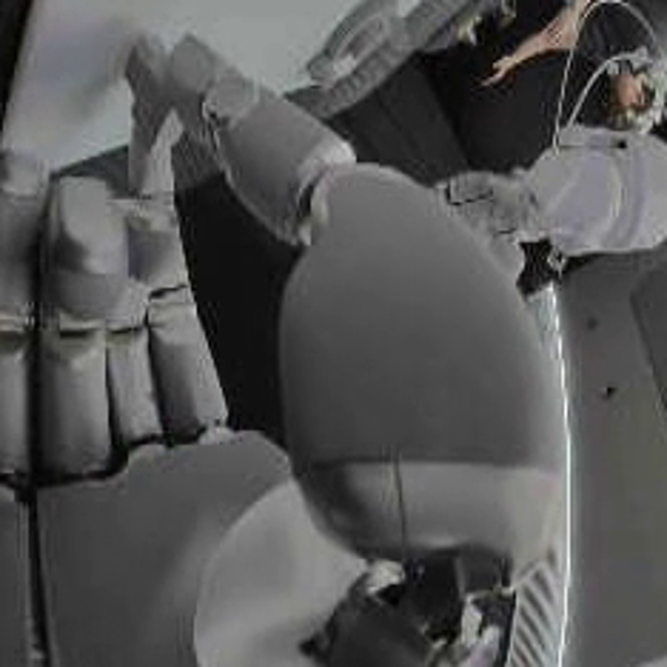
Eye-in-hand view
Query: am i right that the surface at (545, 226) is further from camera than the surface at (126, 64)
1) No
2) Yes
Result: 2
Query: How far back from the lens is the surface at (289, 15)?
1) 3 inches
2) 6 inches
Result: 2
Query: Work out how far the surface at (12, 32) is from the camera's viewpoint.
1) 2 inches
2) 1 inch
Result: 1
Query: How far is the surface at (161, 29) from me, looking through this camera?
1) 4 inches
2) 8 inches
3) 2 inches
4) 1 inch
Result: 1
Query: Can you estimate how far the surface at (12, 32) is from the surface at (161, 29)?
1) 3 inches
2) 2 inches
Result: 2
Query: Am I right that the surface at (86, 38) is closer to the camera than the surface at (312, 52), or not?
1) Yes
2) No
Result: 1
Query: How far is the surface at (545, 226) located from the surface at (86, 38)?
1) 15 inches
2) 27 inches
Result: 1
